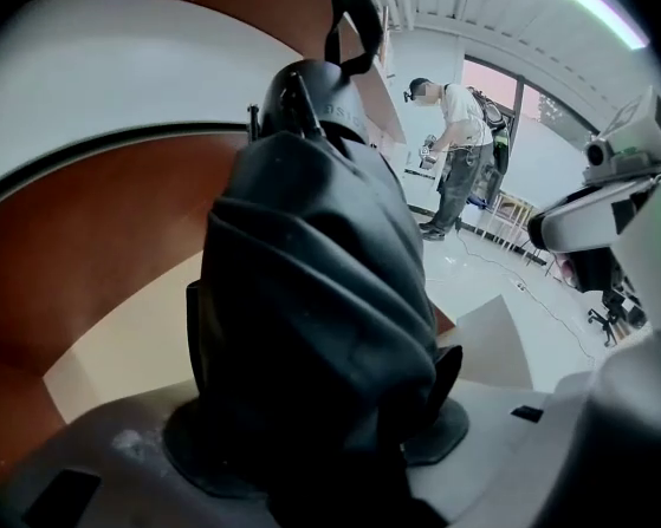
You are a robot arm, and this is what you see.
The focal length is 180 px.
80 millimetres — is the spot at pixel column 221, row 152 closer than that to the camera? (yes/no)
No.
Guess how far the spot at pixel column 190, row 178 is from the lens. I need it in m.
0.106 metres.
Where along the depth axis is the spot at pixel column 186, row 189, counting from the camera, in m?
0.108 metres.
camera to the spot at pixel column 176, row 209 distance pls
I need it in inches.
4.4 inches.
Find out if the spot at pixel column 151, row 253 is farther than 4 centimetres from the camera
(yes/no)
Yes.
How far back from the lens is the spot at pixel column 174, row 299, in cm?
11.9 centimetres.
